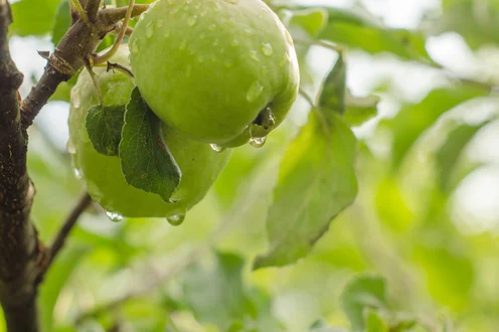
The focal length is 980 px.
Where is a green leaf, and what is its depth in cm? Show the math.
Position in the image: (311, 188)
Endpoints: (277, 265), (339, 116)
Size in pixels = sqrt((339 - 277)^2 + (265 - 116)^2) = 161 px
Real size ≈ 6.9 cm
Depth = focal length * real size / size in pixels = 980 * 6.9 / 161 = 42.0 cm
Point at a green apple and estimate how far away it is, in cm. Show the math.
Position in the image: (111, 169)
Endpoints: (72, 97), (191, 205)
Size in pixels = sqrt((191 - 72)^2 + (205 - 97)^2) = 161 px
Real size ≈ 6.1 cm
Depth = focal length * real size / size in pixels = 980 * 6.1 / 161 = 37.1 cm
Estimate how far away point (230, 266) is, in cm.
54.6
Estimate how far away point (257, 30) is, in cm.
33.6
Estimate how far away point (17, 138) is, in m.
0.343
